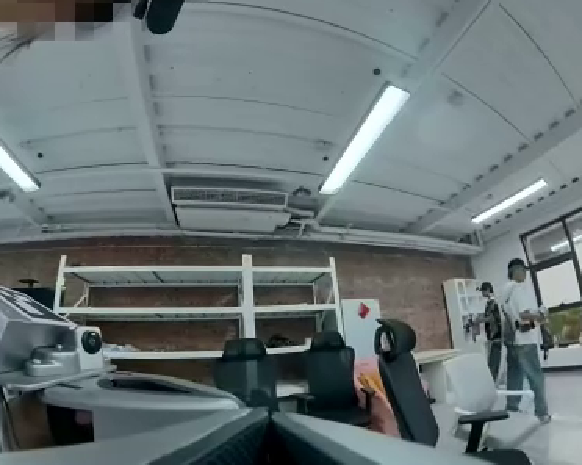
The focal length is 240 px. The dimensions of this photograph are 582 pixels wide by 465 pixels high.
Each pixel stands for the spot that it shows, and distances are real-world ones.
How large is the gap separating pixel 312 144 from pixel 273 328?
1.831 metres

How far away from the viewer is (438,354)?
228.7cm

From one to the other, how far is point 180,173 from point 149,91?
772mm

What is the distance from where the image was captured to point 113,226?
2390 mm

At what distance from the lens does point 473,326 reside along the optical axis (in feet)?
9.366

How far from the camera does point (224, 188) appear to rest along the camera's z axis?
2237 mm

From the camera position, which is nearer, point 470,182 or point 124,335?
point 124,335

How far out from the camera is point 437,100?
5.532ft

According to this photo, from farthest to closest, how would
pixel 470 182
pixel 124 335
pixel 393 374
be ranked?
1. pixel 470 182
2. pixel 124 335
3. pixel 393 374

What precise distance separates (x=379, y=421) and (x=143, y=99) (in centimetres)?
281.3

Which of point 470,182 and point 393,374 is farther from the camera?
point 470,182

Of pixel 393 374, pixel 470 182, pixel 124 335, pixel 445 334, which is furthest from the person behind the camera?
pixel 445 334

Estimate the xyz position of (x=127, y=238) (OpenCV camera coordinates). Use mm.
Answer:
(-1952, -4, 2486)

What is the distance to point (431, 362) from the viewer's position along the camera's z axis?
7.768 ft

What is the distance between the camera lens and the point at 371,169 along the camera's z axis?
243.3 cm

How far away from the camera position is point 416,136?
2.036m

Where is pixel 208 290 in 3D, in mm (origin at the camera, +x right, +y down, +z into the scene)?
(-886, 603, 2381)

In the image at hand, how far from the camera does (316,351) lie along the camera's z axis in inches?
73.29

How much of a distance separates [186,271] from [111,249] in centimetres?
125.0

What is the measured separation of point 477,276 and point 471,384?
3.240m

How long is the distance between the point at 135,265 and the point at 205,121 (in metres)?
1.764

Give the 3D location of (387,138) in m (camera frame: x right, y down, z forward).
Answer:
(0.848, -0.854, 2.059)
